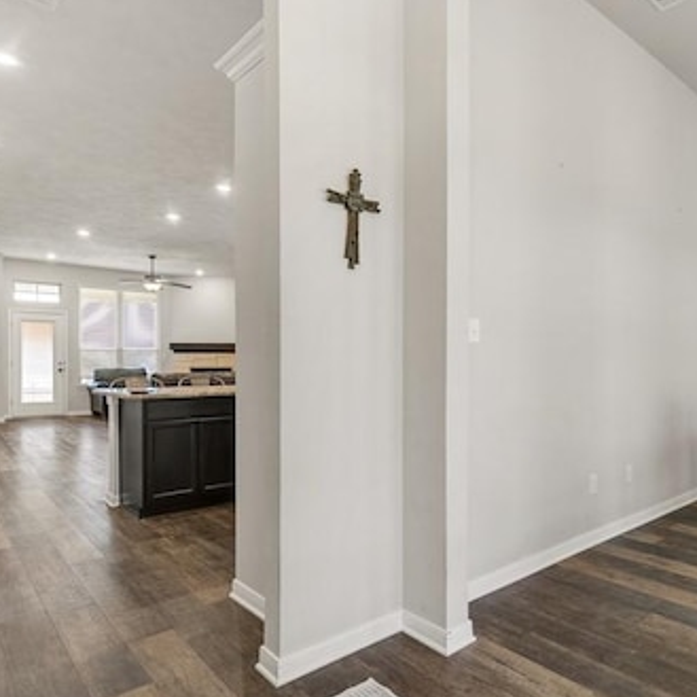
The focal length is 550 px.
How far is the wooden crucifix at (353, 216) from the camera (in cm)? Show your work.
Edges: (329, 188), (354, 269)
Actual size ≈ 32.7 cm
Size in pixels = √((354 - 329)² + (269 - 188)²) = 85 px
Depth = focal length × actual size / size in pixels = 550 × 32.7 / 85 = 211.6 cm
